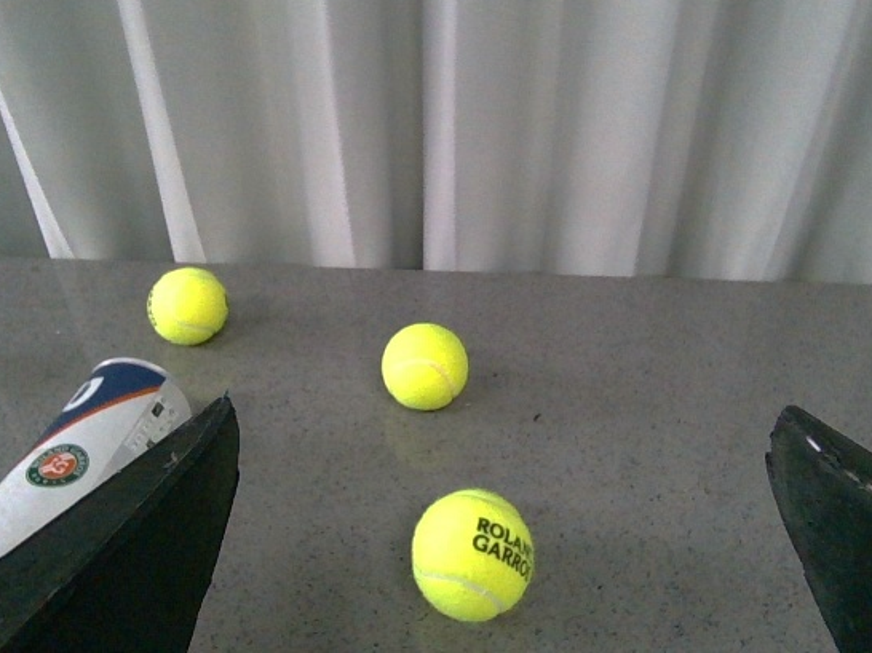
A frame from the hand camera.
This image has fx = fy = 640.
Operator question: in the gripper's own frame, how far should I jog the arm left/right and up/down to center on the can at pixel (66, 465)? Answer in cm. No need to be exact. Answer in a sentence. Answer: The in-plane displacement from the gripper axis to the can at pixel (66, 465) amounts to 22 cm to the left and 21 cm down.
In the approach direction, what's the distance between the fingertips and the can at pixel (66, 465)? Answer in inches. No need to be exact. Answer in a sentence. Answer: The forward distance from the fingertips along the tool axis to the can at pixel (66, 465) is 7 in.
